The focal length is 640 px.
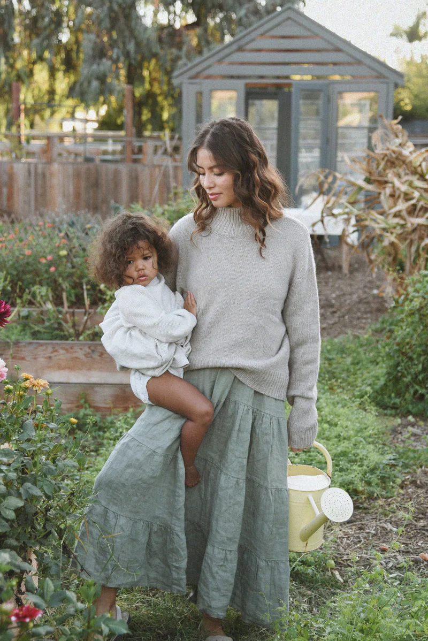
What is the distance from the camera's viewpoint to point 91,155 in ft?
41.1

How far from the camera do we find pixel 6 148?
1264cm

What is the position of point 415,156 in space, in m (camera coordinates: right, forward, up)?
(1.65, 5.24, 1.34)

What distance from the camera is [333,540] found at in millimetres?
2855

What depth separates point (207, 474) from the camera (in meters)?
2.20

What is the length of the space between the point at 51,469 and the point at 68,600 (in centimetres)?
38

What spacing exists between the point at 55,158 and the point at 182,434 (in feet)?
31.1

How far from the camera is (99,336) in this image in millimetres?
4305

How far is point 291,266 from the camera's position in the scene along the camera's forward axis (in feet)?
6.95

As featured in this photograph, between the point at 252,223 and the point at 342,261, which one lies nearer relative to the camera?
the point at 252,223

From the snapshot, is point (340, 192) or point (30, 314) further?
point (340, 192)

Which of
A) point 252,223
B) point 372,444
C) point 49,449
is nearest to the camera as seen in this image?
point 49,449

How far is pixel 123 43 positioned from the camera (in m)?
15.5

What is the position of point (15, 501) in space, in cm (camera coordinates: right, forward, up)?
(-45, 145, -41)

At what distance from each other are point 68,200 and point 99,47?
667 centimetres

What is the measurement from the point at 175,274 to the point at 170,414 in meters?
0.50

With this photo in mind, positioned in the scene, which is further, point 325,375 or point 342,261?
point 342,261

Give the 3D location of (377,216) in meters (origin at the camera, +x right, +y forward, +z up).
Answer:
(1.35, 5.27, 0.85)

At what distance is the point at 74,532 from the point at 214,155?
4.00 feet

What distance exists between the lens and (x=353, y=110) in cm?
940

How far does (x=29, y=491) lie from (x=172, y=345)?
68 centimetres

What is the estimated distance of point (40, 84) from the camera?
1709 centimetres

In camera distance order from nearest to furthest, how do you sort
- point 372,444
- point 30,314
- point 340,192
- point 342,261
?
point 372,444 < point 30,314 < point 340,192 < point 342,261
